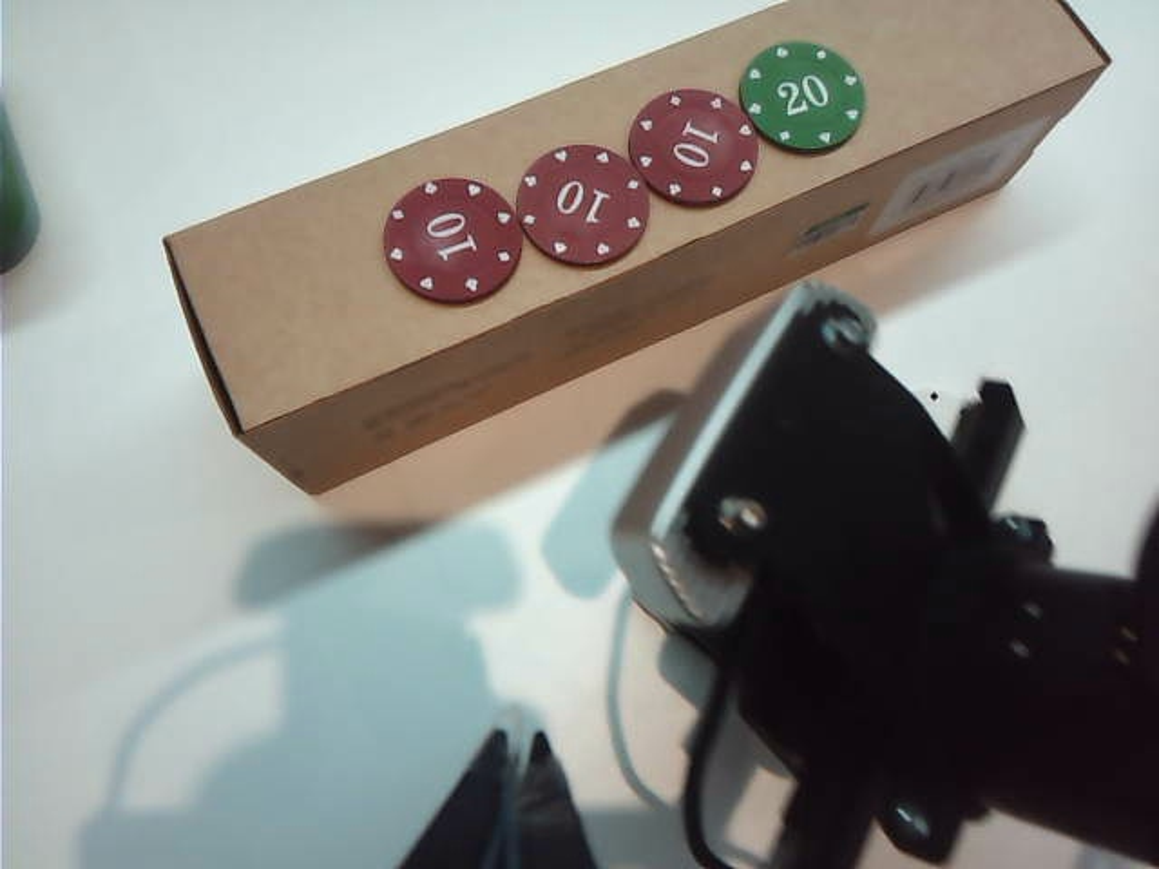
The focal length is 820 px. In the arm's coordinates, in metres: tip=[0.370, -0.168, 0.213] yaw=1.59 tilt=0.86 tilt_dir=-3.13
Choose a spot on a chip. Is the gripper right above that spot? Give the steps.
Chip: pixel (453, 239)
Spot straight below the gripper: (556, 751)
Error right in the image ≈ -0.031 m
Error up in the image ≈ 0.136 m
Image right, in the arm's axes = (cos(yaw), sin(yaw)) = (cos(1.59), sin(1.59)) = (-0.019, 1.000)
Image up, in the arm's axes = (-sin(yaw), cos(yaw)) = (-1.000, -0.019)
Move = error right × image right + error up × image up = -0.031 × (-0.019, 1.000) + 0.136 × (-1.000, -0.019) = (-0.135, -0.034) m
Goal = tip + move = (0.370, -0.168) + (-0.135, -0.034) = (0.235, -0.202) m
Length of the move = √((-0.135)² + (-0.034)²) = 0.139 m
Lined up (within 0.02 m)? 0.139 ≥ 0.02, so no
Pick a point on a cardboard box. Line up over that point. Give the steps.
Cardboard box: pixel (339, 372)
Spot straight below the gripper: (556, 751)
Error right in the image ≈ -0.060 m
Error up in the image ≈ 0.095 m
Image right, in the arm's axes = (cos(yaw), sin(yaw)) = (cos(1.59), sin(1.59)) = (-0.019, 1.000)
Image up, in the arm's axes = (-sin(yaw), cos(yaw)) = (-1.000, -0.019)
Move = error right × image right + error up × image up = -0.060 × (-0.019, 1.000) + 0.095 × (-1.000, -0.019) = (-0.094, -0.062) m
Goal = tip + move = (0.370, -0.168) + (-0.094, -0.062) = (0.276, -0.230) m
Length of the move = √((-0.094)² + (-0.062)²) = 0.113 m
Lined up before moving (within 0.02 m)? 0.113 ≥ 0.02, so no
